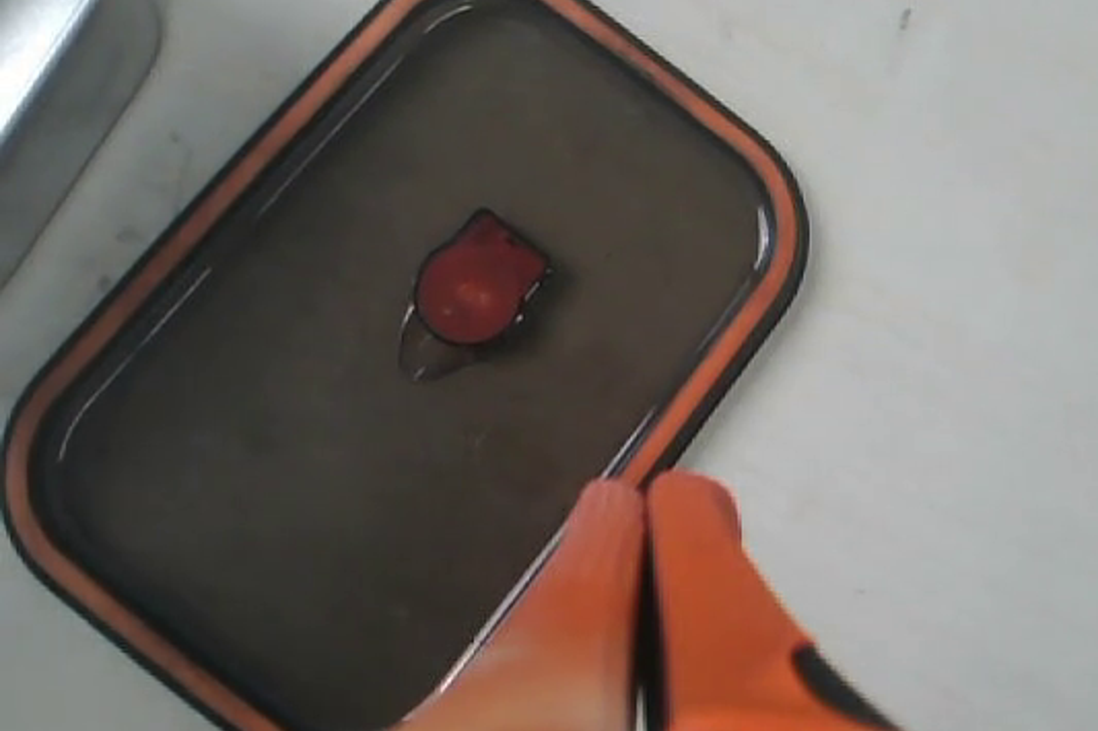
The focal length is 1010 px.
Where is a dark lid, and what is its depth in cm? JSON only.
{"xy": [270, 513], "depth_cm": 29.1}
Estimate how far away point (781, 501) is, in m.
0.31
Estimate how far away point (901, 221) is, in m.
0.32
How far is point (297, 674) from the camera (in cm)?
28.3
